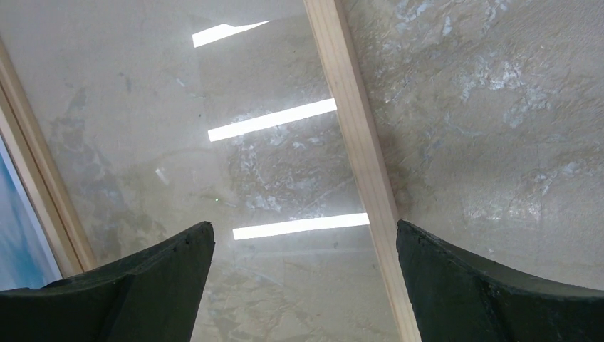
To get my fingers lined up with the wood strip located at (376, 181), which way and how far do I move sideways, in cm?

The horizontal offset in the image from the tool tip to the wood strip located at (376, 181) is 5 cm to the right.

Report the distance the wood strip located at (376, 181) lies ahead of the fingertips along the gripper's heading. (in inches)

The approach depth from the fingertips to the wood strip located at (376, 181) is about 2 in.

